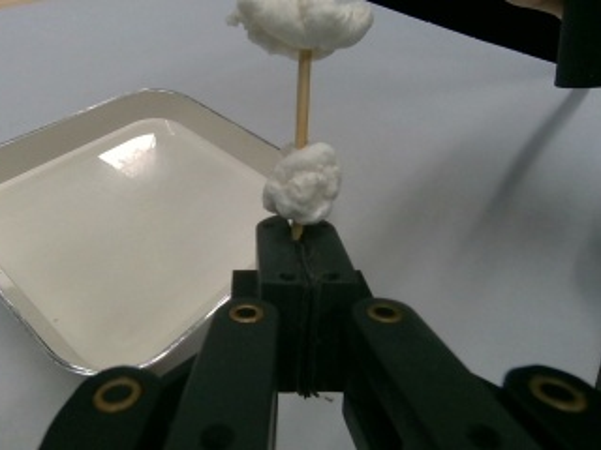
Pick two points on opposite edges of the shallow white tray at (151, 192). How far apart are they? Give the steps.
Real size ≈ 15.0 cm
Edge pixels: (14, 309), (233, 124)
Size in pixels = √((233 − 14)² + (309 − 124)²) = 287 px
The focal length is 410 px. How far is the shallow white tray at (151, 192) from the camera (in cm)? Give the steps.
Distance from the camera = focal length × real size / size in pixels = 410 × 15.0 / 287 = 21.4 cm
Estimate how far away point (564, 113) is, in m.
0.324
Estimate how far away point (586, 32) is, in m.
0.129
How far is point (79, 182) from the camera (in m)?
0.222
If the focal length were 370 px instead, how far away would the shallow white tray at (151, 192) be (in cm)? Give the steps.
Distance from the camera = focal length × real size / size in pixels = 370 × 15.0 / 287 = 19.3 cm
